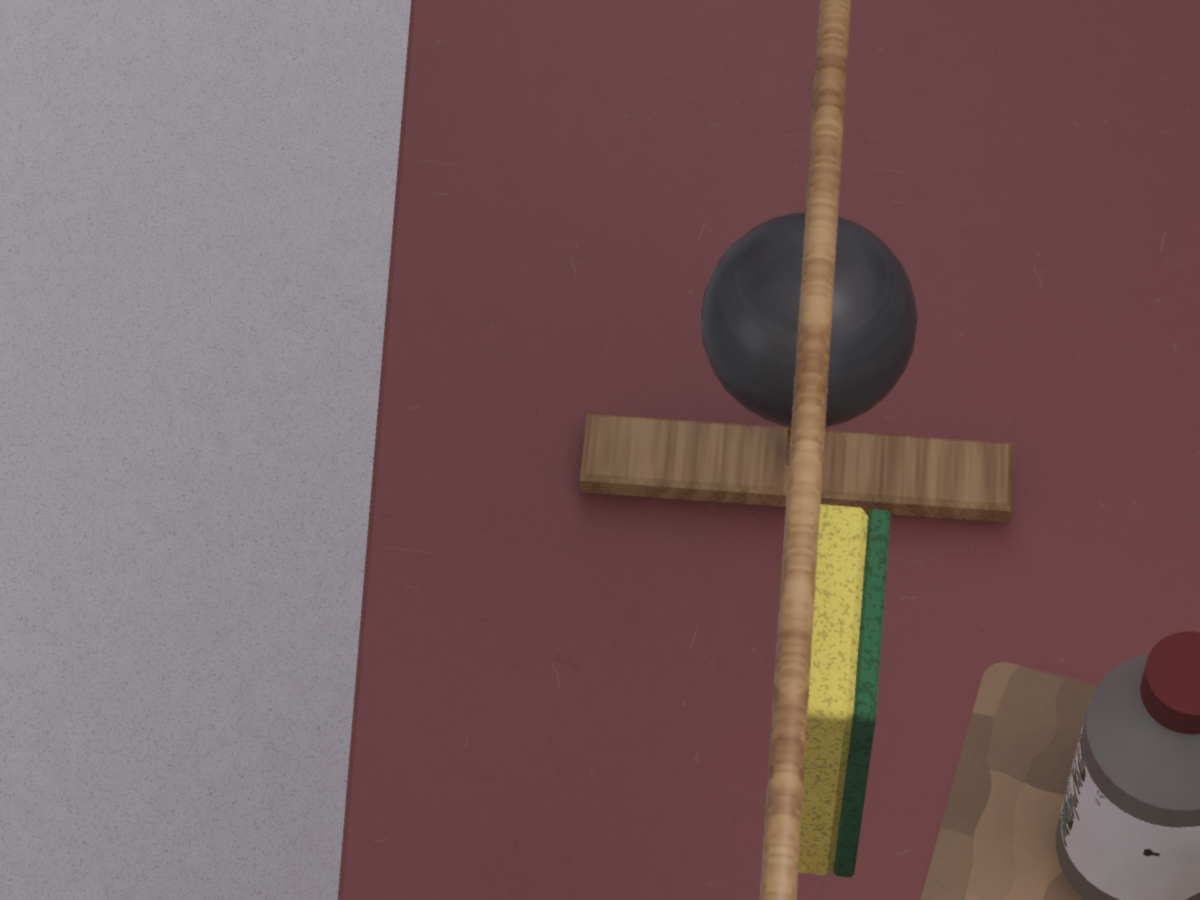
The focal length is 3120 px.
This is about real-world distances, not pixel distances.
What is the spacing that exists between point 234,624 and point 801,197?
0.867 m

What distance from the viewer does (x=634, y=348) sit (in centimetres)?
120.4

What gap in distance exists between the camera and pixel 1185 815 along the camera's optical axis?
3.283 feet

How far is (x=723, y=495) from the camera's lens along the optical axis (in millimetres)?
1158

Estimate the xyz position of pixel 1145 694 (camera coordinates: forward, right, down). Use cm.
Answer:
(98.5, 17.2, 7.7)

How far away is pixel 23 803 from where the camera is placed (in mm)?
1953

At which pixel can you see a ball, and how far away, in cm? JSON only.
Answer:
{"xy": [769, 318], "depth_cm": 93.3}

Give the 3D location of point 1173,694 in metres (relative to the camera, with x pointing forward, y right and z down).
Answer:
(0.977, 0.180, 0.077)

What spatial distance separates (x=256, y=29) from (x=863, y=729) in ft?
5.108

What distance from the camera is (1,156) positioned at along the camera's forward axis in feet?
7.325

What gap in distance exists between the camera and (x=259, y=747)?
1.973m

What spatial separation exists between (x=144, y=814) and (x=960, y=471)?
3.022ft

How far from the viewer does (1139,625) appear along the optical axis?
113.5cm

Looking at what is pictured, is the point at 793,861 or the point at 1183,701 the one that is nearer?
the point at 793,861

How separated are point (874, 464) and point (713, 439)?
61 millimetres

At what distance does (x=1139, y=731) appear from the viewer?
0.994 m

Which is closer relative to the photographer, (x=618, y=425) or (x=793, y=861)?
(x=793, y=861)

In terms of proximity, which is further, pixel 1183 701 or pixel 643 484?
pixel 643 484
